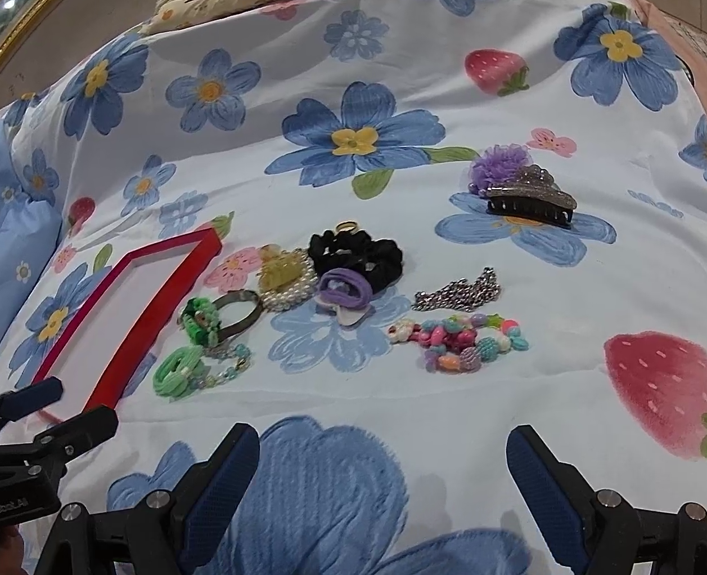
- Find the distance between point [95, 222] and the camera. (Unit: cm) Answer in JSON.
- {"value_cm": 60.9}
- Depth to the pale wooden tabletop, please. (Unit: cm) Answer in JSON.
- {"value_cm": null}
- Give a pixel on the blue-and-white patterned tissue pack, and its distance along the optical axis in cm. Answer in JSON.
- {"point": null, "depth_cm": null}
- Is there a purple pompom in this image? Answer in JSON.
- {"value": true}
